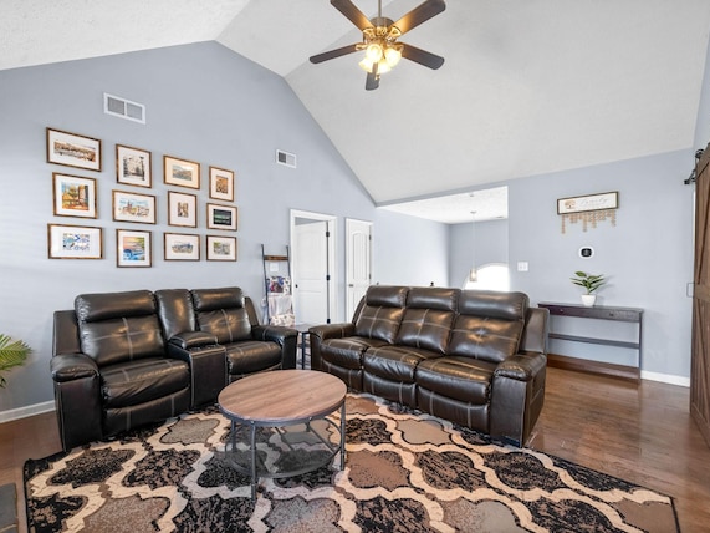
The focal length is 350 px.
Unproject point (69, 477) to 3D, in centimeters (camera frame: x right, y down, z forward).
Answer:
(-169, 125, 204)

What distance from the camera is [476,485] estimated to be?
2.00 metres

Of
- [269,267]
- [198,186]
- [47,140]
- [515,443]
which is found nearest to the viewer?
[515,443]

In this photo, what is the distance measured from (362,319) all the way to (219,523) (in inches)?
94.8

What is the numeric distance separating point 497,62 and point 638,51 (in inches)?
46.5

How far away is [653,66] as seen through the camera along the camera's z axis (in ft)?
10.7

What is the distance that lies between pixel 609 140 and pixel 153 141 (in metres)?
5.07

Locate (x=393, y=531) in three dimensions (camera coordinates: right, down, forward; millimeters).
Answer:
(180, 1244, 1647)

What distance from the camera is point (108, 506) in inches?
70.8

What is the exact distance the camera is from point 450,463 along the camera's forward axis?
2209 mm

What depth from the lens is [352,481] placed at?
6.61 feet

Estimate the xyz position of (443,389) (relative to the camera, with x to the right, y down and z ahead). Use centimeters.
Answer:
(66, 93, 265)

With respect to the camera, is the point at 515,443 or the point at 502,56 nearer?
the point at 515,443

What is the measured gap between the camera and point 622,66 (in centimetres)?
334

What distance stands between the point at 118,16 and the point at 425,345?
12.4ft

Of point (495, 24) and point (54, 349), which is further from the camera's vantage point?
point (495, 24)

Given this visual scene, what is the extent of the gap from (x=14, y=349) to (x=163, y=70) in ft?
10.00

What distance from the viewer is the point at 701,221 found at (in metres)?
2.84

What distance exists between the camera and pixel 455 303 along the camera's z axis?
3.40 metres

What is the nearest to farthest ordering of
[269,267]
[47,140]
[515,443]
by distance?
[515,443], [47,140], [269,267]

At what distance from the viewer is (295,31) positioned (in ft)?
13.0

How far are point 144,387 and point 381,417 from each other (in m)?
1.83

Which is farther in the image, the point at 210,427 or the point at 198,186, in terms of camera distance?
the point at 198,186
